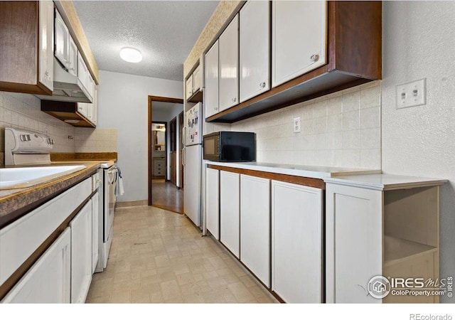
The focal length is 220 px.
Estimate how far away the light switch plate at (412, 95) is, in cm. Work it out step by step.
Endpoints: (425, 78), (396, 108)
True size ≈ 19.1 cm
Size in pixels = √((425 − 396)² + (108 − 78)²) = 42 px
Distance = focal length × true size / size in pixels = 220 × 19.1 / 42 = 100.0 cm
